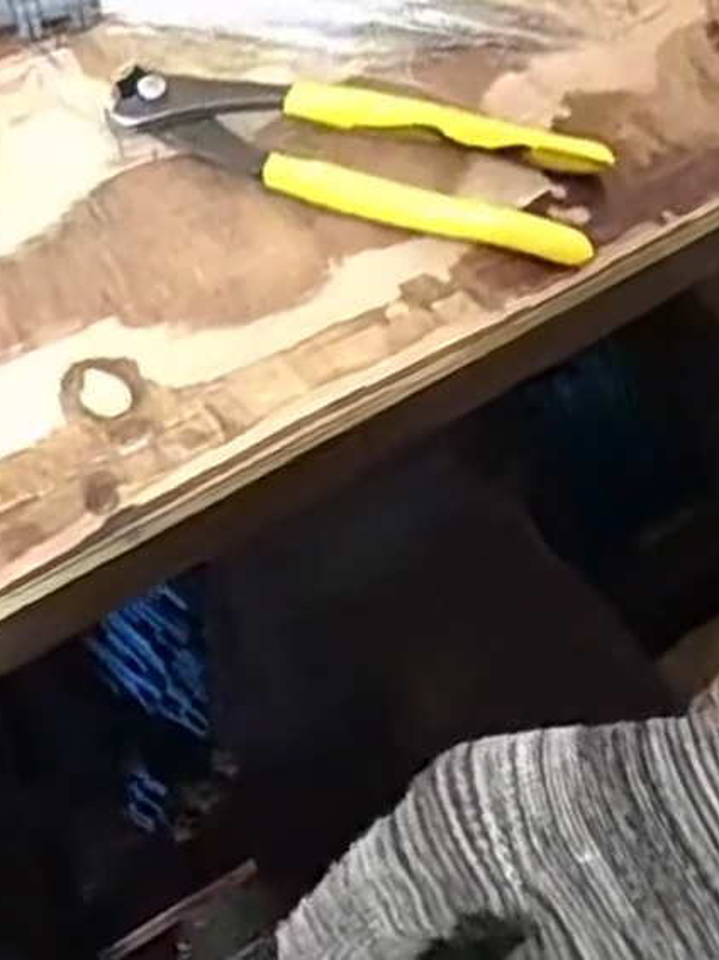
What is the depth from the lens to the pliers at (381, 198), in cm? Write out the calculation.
Edges: (126, 67), (604, 171)
Real size across the view ≈ 16.1 cm
Size in pixels = √((604 - 126)² + (171 - 67)²) = 489 px
Focal length ≈ 1260 px
Depth = focal length · real size / size in pixels = 1260 · 16.1 / 489 = 41.5 cm
